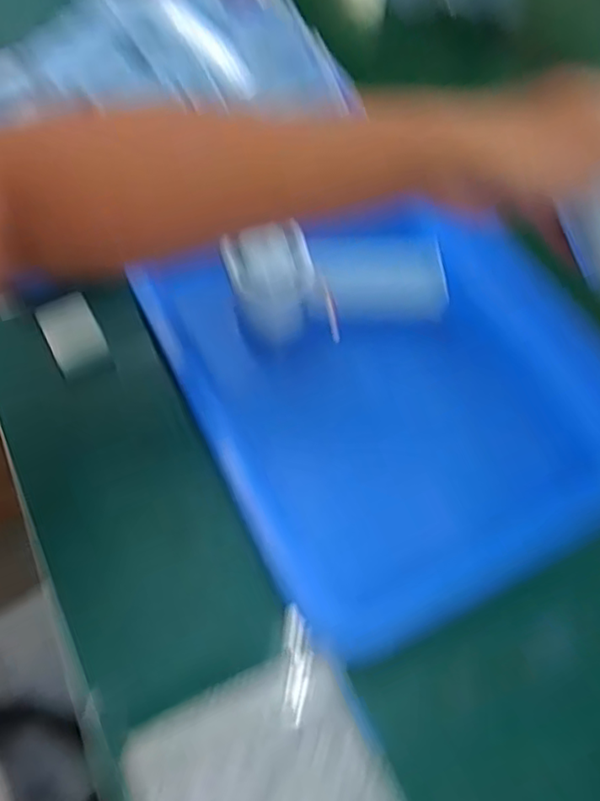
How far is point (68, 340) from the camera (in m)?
0.454
